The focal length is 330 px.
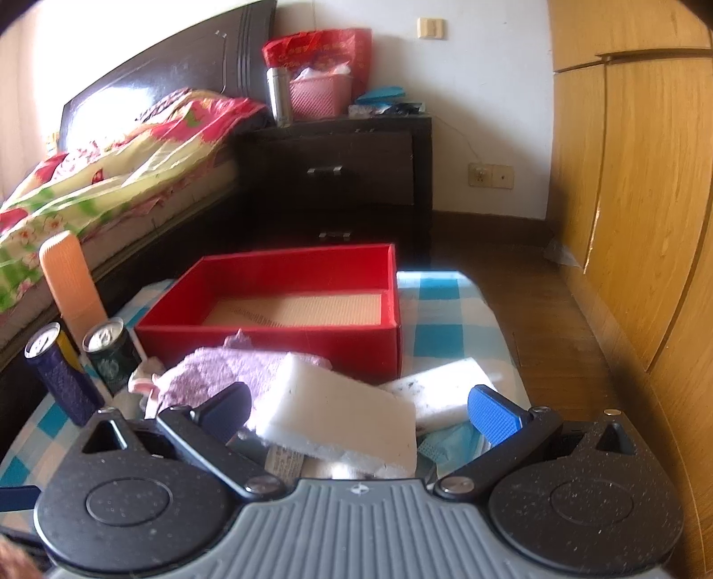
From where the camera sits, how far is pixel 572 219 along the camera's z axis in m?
0.845

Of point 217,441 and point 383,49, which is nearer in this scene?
point 217,441

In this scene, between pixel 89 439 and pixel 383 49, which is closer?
pixel 89 439

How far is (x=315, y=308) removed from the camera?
437 millimetres

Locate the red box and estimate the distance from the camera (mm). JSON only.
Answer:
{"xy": [285, 307], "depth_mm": 445}

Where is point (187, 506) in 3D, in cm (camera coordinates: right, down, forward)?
(-3.0, 3.5, 4.6)

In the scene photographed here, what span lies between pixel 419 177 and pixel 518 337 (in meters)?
0.467

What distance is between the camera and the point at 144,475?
5.1 cm

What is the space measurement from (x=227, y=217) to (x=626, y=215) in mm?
1008

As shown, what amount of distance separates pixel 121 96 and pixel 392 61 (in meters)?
1.263

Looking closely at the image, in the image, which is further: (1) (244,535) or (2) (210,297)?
(2) (210,297)

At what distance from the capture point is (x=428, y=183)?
782 millimetres

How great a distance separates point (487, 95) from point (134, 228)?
3.742 feet

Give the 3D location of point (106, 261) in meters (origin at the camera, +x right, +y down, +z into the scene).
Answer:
(-0.471, -0.091, 0.482)

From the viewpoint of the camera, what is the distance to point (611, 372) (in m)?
0.598

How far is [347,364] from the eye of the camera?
303mm

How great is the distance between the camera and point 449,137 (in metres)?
1.048

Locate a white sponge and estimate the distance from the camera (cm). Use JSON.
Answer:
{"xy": [339, 422], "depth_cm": 18.7}

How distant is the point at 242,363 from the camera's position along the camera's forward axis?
23.2cm
